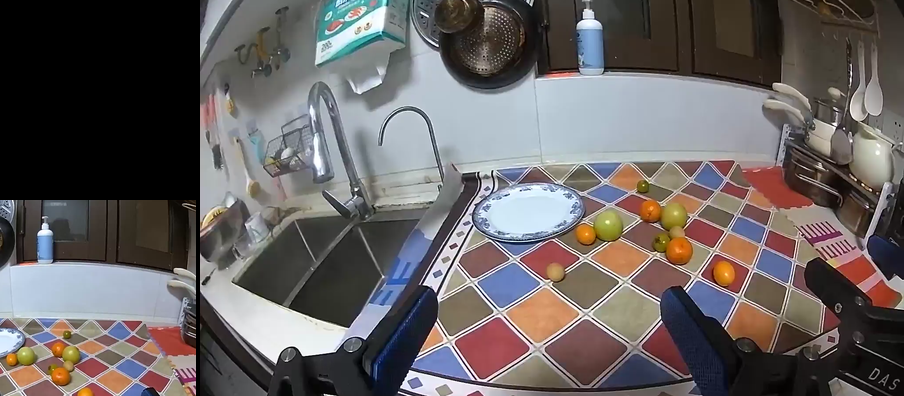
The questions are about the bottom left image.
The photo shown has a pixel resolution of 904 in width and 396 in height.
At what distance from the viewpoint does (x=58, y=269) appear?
60.5 cm

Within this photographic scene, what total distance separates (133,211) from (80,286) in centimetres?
40.1

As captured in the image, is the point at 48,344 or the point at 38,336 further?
the point at 38,336

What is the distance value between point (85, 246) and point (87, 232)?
0.063 m

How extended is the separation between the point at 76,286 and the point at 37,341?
24.6cm

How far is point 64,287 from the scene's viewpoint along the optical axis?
0.624 metres

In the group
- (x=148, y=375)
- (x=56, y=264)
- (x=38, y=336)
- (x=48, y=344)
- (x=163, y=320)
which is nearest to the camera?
(x=148, y=375)

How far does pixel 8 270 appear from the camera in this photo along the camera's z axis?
57.4 cm

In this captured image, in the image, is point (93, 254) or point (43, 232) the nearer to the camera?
point (43, 232)

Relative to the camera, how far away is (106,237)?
2.195 ft

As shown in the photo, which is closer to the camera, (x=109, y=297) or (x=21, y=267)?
(x=21, y=267)

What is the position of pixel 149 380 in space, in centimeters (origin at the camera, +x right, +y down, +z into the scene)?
(13.9, 20.0, 37.8)

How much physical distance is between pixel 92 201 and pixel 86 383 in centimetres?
65.9

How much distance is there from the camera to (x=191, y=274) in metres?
0.585

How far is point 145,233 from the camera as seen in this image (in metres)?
0.688

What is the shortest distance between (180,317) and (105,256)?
0.410 m

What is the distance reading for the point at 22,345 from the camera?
0.464 meters

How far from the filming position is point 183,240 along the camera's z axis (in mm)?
711

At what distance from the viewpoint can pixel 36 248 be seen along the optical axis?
0.636m

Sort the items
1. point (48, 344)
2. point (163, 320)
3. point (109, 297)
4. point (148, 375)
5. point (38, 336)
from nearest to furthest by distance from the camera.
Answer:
point (148, 375)
point (48, 344)
point (38, 336)
point (109, 297)
point (163, 320)

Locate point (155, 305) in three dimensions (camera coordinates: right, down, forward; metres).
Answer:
(0.245, 0.020, 0.692)

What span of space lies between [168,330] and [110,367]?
0.371 m

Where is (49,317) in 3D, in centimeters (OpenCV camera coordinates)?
(-18.6, 7.3, 62.2)
